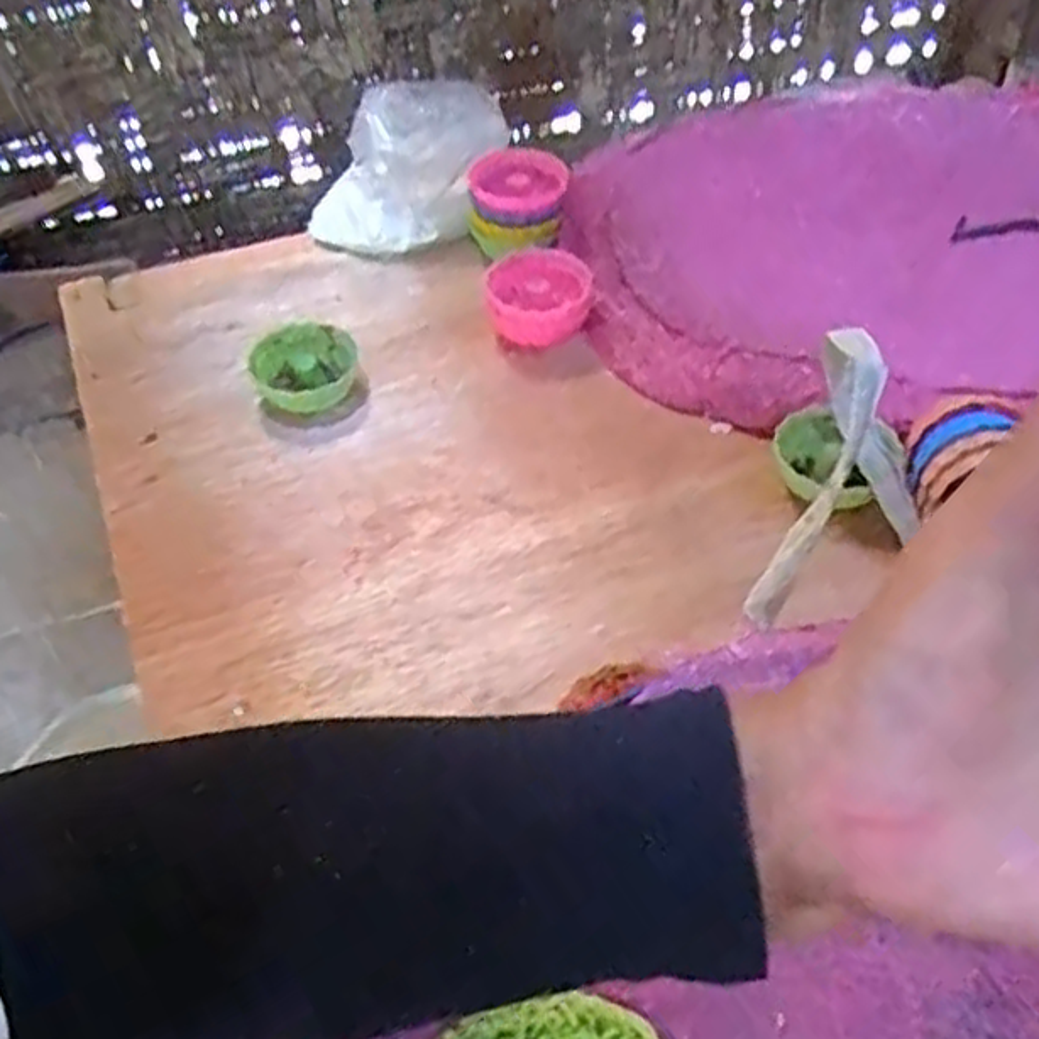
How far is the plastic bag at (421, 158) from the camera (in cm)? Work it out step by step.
Edges: (450, 79), (374, 257)
Physical size ≈ 13.0 cm
Size in pixels = √((450 − 374)² + (257 − 79)²) = 194 px
Focal length ≈ 1090 px
Distance = focal length × physical size ÷ size in pixels = 1090 × 13.0 ÷ 194 = 73.0 cm
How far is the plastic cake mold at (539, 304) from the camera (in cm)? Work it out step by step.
Edges: (485, 297), (594, 297)
Physical size ≈ 6.6 cm
Size in pixels = 594 − 485 = 109 px
Distance = focal length × physical size ÷ size in pixels = 1090 × 6.6 ÷ 109 = 66.0 cm
